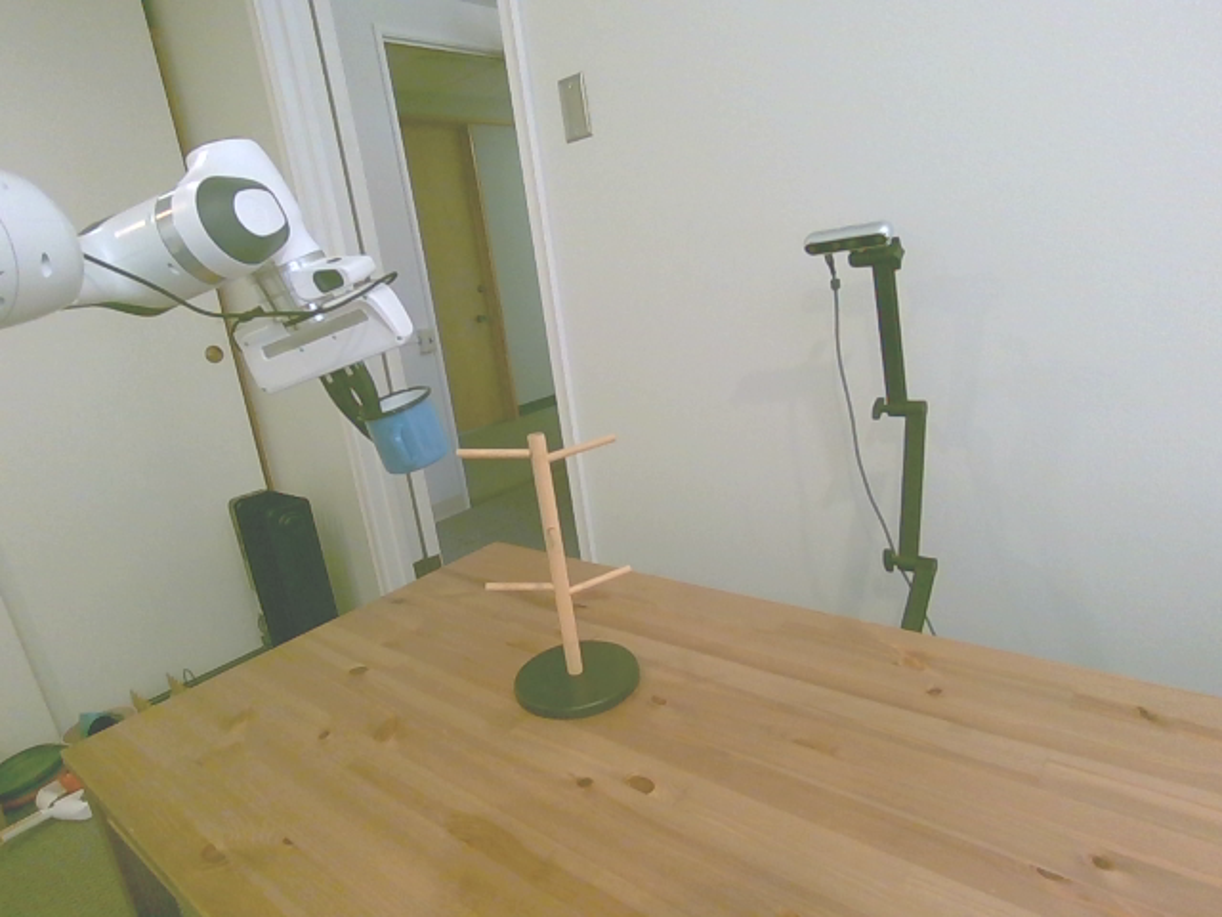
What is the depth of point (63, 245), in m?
0.524
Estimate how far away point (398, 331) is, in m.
0.831
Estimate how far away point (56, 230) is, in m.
0.519
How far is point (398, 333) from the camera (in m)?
0.832
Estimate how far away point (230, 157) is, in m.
0.751
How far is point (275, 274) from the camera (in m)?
0.795
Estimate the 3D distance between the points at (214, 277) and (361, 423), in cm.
22.9
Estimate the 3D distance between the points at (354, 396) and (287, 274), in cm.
15.4
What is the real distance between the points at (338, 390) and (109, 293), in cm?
24.3
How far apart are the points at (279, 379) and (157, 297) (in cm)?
16.3
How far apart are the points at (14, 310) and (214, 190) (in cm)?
24.2
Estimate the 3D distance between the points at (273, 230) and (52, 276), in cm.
25.3
